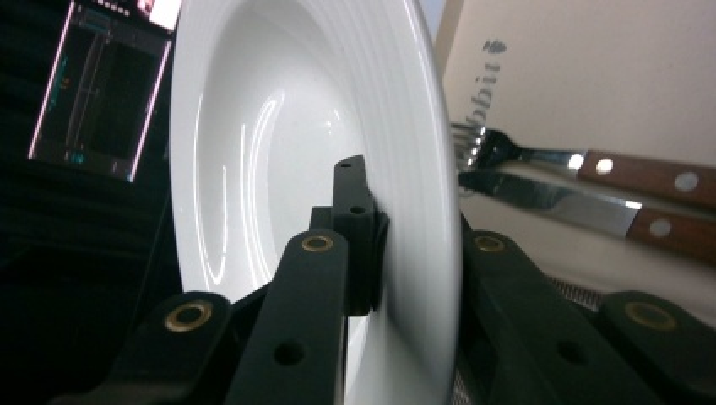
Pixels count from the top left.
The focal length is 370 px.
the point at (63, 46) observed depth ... 133 centimetres.
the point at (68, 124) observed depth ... 137 centimetres.
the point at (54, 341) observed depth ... 120 centimetres.
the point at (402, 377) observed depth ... 8 centimetres.
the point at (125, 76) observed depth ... 145 centimetres.
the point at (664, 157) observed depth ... 14 centimetres.
